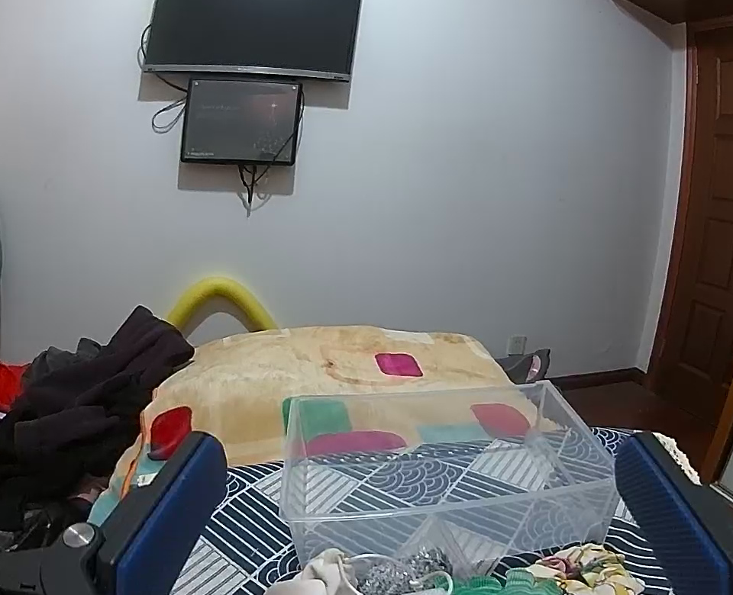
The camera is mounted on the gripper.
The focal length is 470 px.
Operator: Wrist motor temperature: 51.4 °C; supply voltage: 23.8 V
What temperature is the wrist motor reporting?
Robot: The wrist motor is reporting 51.4 °C.
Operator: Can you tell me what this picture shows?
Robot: A gripper's two blue-padded jaws reach over a bed where a clear plastic box stands behind some bunched-up fabric items, with a blanket and a pale wall with screens beyond.
Operator: Check: the spot at (167, 135) nearer than 3 m to camera? (Y/N)
Robot: Y
Operator: Need the farther of the tan blanket near (330, 368) and the door near (720, 238) from the camera.
Robot: The door
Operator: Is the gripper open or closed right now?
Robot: The gripper is open, with its jaws spread wide apart.
Operator: distance camera the floral scrunchie near (586, 574)
Robot: About 0.27 m
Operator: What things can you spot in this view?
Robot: I can see a clear plastic box, bunched fabric items, a patterned bedspread, a tan blanket, dark clothes, a curved yellow tube, two wall-mounted screens and a brown door.
